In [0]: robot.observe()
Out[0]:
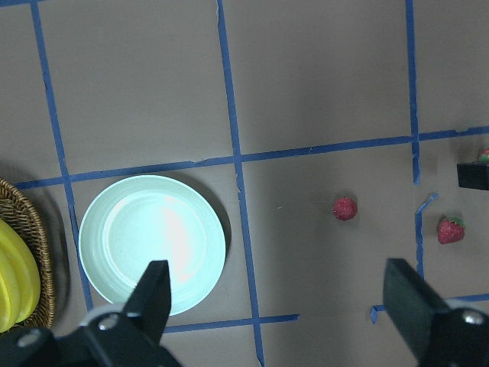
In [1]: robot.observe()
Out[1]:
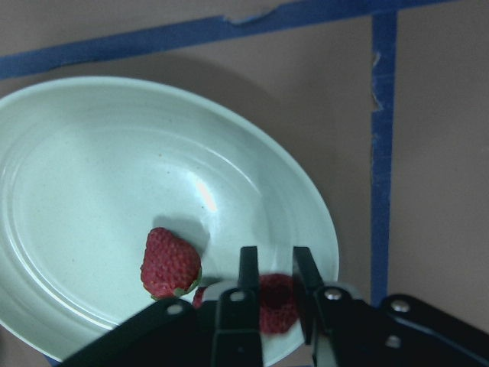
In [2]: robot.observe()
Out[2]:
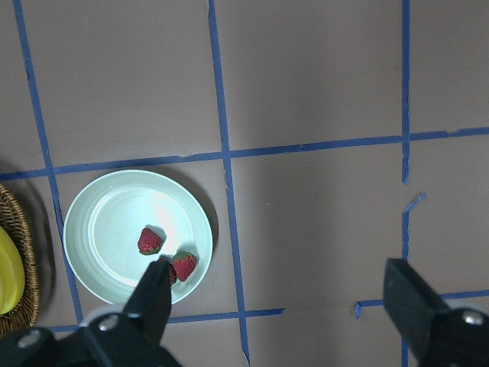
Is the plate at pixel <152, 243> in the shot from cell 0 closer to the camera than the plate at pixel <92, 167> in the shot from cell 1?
No.
